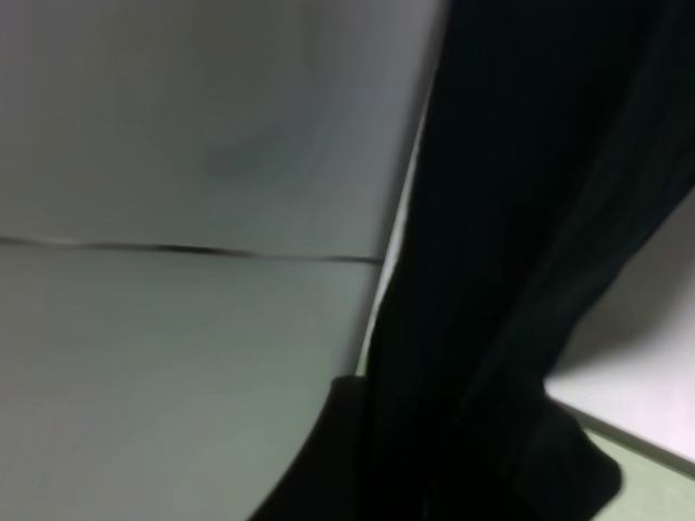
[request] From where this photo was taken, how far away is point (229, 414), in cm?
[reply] 56.3
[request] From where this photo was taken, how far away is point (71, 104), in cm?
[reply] 34.7
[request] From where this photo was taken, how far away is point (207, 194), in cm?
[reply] 43.2
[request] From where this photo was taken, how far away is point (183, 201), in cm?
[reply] 42.2
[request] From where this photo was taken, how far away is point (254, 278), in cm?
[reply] 50.1
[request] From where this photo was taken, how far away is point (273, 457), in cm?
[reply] 65.6
